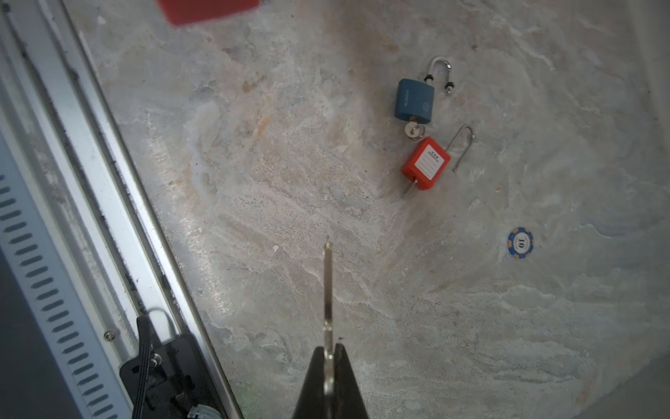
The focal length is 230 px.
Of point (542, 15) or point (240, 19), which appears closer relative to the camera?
point (240, 19)

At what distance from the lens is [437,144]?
0.28 metres

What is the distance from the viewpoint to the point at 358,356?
291 millimetres

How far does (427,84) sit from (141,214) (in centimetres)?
35.6

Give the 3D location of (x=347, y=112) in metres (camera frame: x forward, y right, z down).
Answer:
(0.283, 0.029, -0.127)

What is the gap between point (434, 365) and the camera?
12.17 inches

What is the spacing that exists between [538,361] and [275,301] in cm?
38.4

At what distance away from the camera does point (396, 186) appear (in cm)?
29.6

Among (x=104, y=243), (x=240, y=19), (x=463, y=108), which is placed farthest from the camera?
(x=463, y=108)

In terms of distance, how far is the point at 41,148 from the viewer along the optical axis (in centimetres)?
22.9

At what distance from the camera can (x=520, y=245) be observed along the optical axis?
326 mm

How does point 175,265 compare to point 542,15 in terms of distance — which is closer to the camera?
point 175,265

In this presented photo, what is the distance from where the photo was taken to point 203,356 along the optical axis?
0.26 m

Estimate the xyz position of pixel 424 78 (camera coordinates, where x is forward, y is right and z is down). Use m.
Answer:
(0.293, 0.126, -0.171)

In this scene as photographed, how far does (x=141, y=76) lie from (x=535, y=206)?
1.672ft

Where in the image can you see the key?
[327, 290]

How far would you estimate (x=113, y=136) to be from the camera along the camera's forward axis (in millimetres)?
241

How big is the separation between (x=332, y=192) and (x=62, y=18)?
31.1cm
